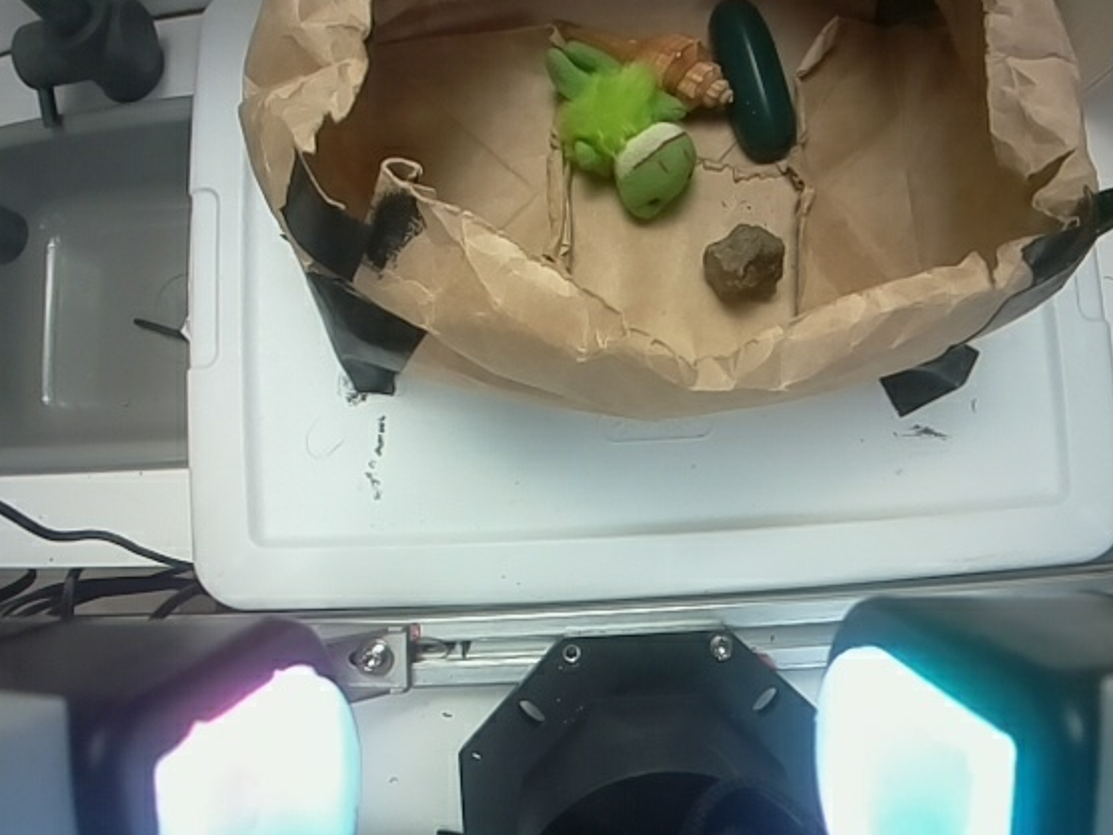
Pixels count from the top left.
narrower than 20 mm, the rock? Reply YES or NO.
NO
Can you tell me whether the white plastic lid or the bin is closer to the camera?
The bin is the nearer one.
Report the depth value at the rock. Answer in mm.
Roughly 270 mm.
